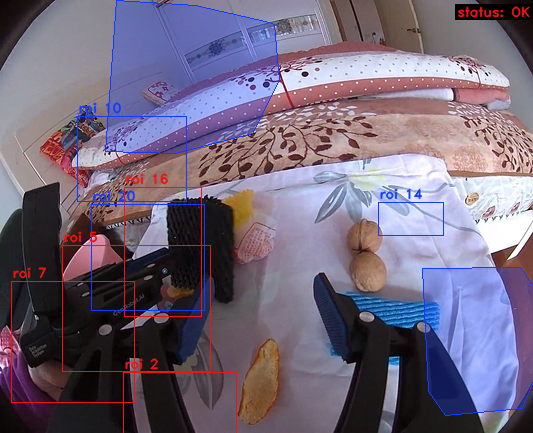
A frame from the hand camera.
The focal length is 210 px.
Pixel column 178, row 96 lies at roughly 116cm from the camera.
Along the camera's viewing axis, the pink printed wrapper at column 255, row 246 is 21cm out.
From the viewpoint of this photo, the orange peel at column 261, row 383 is 12cm away.
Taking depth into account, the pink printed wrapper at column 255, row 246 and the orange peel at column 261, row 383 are 13cm apart.
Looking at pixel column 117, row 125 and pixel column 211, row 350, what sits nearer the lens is pixel column 211, row 350.
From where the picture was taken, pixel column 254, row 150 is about 37cm away.
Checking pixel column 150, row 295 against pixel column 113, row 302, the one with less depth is pixel column 113, row 302.
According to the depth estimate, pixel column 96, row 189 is 68cm from the camera.
